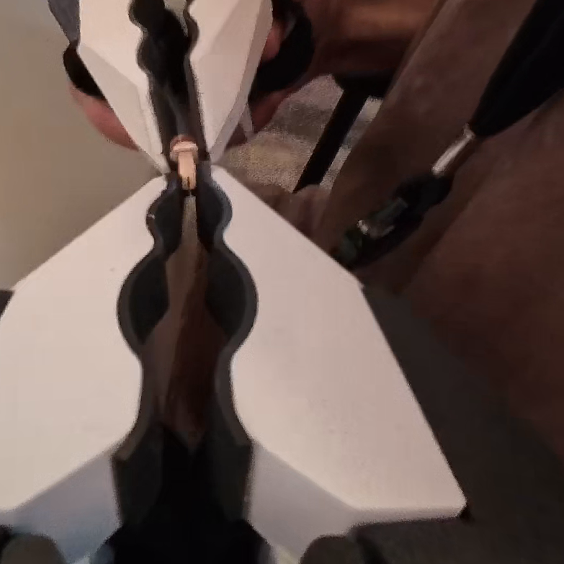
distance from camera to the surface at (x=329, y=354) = 0.09 meters
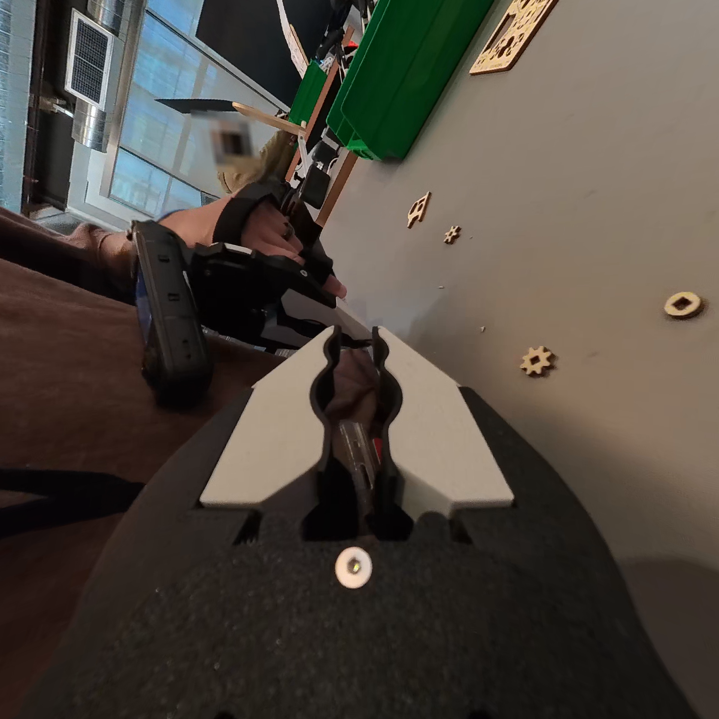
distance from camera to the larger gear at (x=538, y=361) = 0.15 meters
